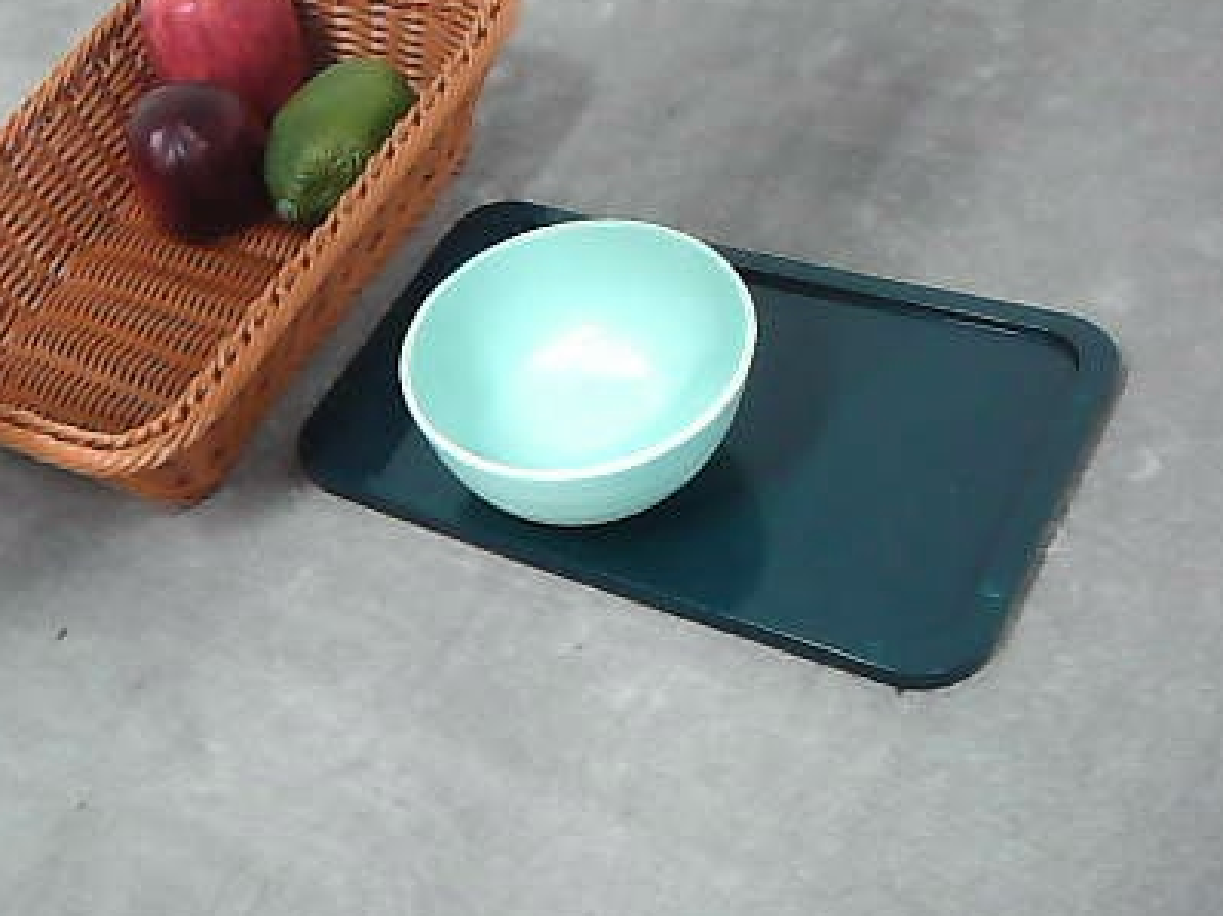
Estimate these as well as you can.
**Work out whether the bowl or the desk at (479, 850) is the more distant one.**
The bowl is deeper.

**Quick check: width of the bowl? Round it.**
12 cm, roughly.

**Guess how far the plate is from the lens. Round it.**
That's 46 cm.

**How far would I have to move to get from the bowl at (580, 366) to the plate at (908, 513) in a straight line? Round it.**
Best guess: 13 cm.

